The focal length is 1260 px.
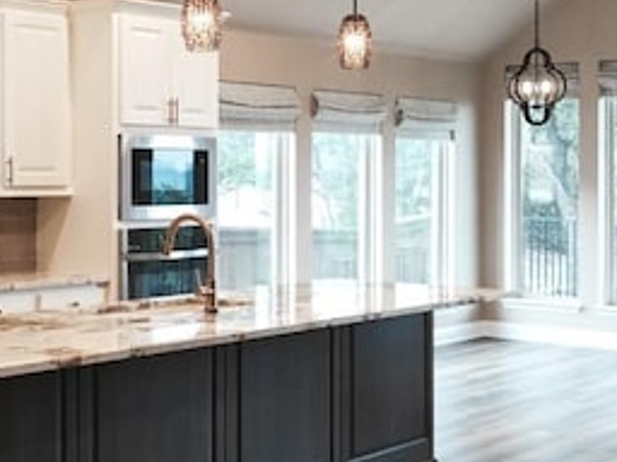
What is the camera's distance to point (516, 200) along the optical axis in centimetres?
1094

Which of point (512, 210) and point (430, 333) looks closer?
point (430, 333)

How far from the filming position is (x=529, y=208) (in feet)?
35.8

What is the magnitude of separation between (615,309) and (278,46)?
11.6ft

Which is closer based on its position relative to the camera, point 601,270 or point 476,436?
point 476,436

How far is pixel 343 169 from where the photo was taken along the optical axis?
9881 mm

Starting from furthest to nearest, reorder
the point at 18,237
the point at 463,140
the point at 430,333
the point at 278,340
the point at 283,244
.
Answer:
the point at 463,140 → the point at 283,244 → the point at 18,237 → the point at 430,333 → the point at 278,340

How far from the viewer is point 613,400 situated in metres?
7.87

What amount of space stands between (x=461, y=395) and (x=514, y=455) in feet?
5.66

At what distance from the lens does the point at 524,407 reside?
7.67 meters

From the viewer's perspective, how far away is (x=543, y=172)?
10.8 meters

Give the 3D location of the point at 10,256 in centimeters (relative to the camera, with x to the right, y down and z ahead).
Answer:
(-169, 14, 726)

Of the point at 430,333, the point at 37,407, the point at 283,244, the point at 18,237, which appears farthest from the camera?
the point at 283,244

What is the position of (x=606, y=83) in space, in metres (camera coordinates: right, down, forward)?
(2.41, -1.20, 10.12)

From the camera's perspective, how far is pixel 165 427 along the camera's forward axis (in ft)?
15.3

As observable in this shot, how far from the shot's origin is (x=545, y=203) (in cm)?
1077

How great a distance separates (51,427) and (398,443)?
6.78 ft

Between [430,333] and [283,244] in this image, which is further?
[283,244]

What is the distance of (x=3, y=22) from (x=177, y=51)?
1.01 metres

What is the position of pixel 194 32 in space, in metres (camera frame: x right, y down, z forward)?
(-0.43, -0.74, 4.73)

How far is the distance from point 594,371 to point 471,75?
10.2 feet

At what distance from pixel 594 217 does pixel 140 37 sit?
185 inches

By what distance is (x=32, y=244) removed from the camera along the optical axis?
7.36m
